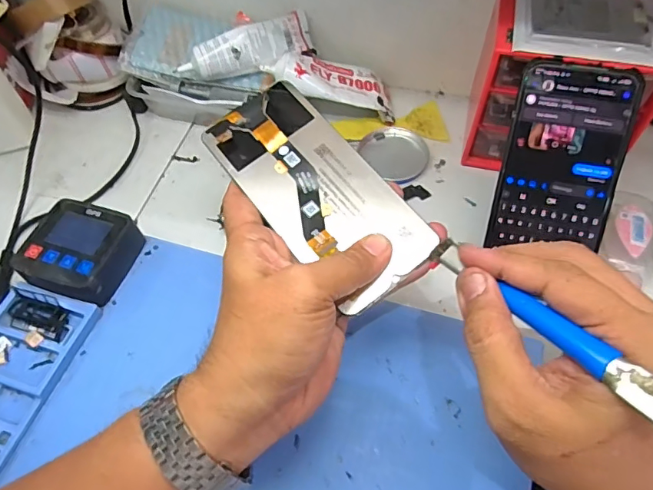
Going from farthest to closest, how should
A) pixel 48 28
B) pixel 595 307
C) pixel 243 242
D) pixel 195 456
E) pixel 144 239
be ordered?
pixel 48 28 > pixel 144 239 > pixel 243 242 > pixel 195 456 > pixel 595 307

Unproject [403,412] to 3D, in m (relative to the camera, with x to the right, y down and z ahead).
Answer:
(0.050, 0.109, 0.312)

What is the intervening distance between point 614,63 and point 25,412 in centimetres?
45.6

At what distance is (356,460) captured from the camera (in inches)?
11.67

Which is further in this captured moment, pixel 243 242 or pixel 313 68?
pixel 313 68

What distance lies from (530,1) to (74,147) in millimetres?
421

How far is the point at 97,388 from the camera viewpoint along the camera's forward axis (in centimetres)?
33.0

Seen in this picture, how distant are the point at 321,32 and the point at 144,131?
7.90 inches

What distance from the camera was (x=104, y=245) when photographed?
13.98 inches

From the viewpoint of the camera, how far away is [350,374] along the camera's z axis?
0.327 m

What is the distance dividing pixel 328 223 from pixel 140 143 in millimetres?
266

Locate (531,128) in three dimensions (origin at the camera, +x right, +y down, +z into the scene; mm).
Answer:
(145, -82, 340)

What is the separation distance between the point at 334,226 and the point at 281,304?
0.251ft

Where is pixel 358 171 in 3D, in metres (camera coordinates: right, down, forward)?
(0.020, -0.045, 0.296)

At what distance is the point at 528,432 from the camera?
0.195 m

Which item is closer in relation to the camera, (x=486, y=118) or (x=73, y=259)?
(x=73, y=259)

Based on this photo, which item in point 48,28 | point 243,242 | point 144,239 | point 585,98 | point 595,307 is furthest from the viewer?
point 48,28

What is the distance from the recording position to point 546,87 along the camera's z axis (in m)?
0.333

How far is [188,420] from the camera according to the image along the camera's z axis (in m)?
0.223

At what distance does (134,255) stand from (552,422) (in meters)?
0.311

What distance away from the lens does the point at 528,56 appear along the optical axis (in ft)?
1.111

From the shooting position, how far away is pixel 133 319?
1.165 ft

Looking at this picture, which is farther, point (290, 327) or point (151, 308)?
point (151, 308)
